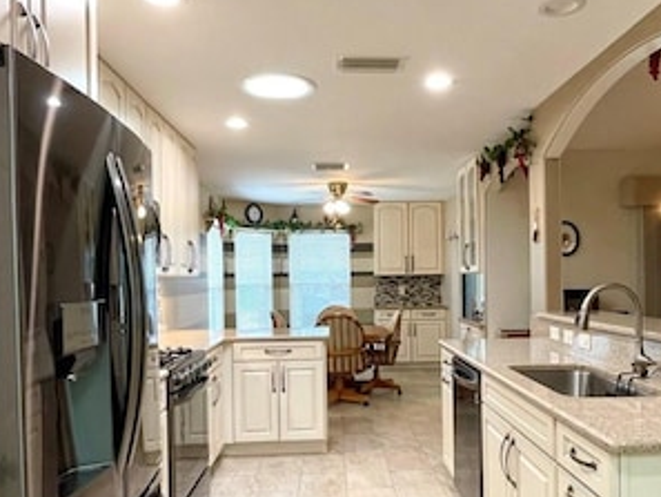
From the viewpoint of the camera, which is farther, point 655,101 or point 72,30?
point 655,101

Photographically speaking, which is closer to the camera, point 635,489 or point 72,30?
point 635,489

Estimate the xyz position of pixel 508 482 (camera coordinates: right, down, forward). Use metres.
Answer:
(0.74, 0.97, 2.40)

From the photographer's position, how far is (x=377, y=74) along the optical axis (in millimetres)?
3306

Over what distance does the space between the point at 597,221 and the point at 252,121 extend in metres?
3.24

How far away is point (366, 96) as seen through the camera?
3.73 meters

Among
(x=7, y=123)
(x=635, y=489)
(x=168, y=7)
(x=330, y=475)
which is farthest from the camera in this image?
(x=330, y=475)

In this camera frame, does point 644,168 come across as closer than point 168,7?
No

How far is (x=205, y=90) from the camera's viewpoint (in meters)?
3.60

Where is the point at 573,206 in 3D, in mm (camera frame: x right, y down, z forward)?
(2237, -376, 5414)

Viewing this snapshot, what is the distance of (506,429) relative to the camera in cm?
244

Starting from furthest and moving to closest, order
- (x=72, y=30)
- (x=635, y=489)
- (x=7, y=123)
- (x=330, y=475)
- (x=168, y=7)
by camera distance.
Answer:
(x=330, y=475), (x=168, y=7), (x=72, y=30), (x=635, y=489), (x=7, y=123)

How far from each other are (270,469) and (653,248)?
12.6ft

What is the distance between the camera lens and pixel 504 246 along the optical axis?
5039 millimetres

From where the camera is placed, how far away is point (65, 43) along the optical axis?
6.32ft

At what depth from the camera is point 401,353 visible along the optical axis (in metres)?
8.43

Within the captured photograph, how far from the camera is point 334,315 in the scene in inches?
236

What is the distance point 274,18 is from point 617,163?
405 centimetres

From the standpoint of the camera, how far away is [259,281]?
336 inches

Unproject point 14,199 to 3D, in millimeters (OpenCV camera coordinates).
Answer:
(-585, -88, 1156)

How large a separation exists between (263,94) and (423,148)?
74.1 inches

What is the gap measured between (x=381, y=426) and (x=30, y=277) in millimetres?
4526

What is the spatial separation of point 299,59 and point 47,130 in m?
2.00
